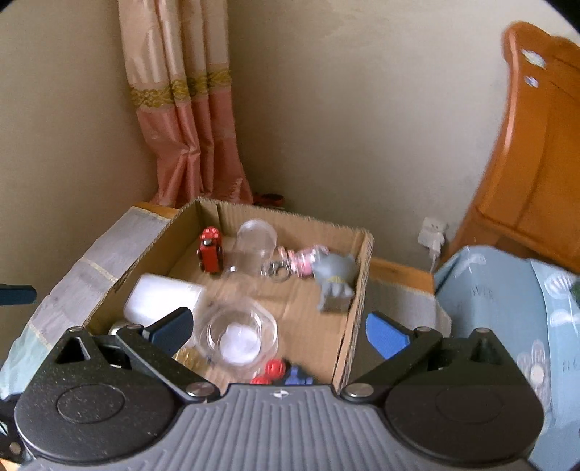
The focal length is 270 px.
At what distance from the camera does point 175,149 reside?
61.5cm

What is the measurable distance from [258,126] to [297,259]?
649 millimetres

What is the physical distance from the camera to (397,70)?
551 mm

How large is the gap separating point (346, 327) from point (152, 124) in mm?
616

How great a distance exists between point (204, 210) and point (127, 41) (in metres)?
0.469

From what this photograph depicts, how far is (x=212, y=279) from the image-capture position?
34.8 centimetres

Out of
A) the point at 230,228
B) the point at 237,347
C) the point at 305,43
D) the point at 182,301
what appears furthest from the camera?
the point at 305,43

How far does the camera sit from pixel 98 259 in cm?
37.2

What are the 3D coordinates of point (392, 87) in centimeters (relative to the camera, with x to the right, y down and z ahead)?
(30.1, -43.4, 59.1)

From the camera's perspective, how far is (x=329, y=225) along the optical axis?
1.103 ft

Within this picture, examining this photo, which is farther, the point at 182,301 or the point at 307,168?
the point at 307,168

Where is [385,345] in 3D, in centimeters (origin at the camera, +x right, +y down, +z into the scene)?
(4.7, 4.4, 11.0)

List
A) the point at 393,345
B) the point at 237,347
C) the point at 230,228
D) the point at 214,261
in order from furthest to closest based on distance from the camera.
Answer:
1. the point at 230,228
2. the point at 214,261
3. the point at 237,347
4. the point at 393,345

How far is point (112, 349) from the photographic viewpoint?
0.075 meters

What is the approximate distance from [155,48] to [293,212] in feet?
2.408

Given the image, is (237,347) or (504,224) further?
(504,224)

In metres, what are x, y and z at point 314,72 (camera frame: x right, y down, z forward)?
(0.097, -0.500, 0.647)

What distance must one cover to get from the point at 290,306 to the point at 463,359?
0.265 meters

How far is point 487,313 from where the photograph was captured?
421 millimetres

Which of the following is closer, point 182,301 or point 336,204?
point 182,301

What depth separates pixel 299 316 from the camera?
0.310m

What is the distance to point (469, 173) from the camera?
632 mm

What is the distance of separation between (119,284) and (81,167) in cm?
43.9
